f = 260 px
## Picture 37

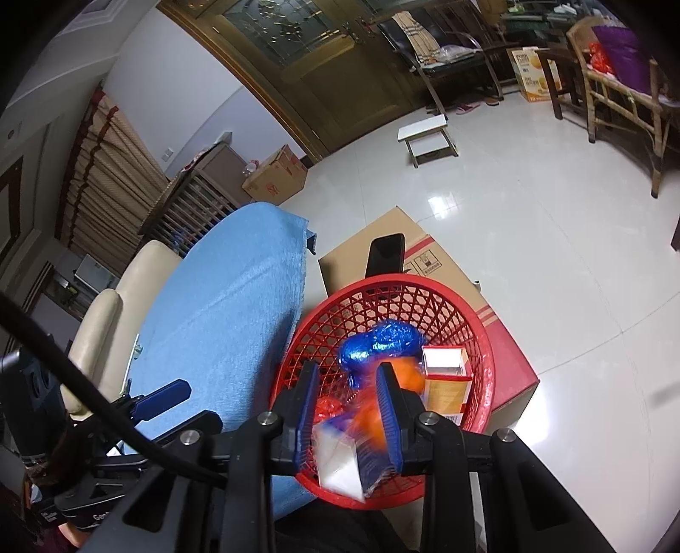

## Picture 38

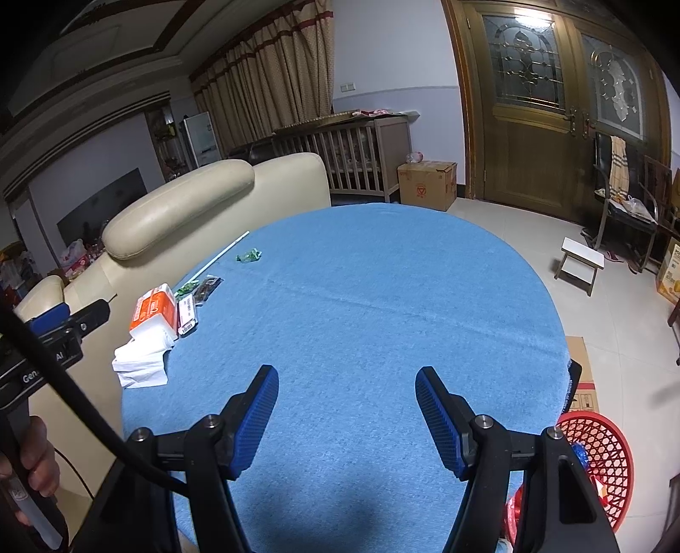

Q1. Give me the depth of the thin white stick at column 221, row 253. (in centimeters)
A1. about 68.3cm

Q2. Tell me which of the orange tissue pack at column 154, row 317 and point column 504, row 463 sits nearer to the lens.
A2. point column 504, row 463

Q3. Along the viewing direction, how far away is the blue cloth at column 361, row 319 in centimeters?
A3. about 39.9cm

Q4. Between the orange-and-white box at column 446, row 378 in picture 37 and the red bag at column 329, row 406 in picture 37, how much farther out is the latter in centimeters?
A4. about 5.0cm

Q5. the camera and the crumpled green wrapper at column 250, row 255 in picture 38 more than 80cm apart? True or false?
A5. false

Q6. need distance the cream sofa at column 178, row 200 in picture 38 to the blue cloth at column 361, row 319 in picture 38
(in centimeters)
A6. about 57.0cm

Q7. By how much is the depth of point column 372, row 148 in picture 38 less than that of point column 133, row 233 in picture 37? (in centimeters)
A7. 85.7cm

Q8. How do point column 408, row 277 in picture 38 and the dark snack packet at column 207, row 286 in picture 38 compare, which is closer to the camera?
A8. point column 408, row 277 in picture 38

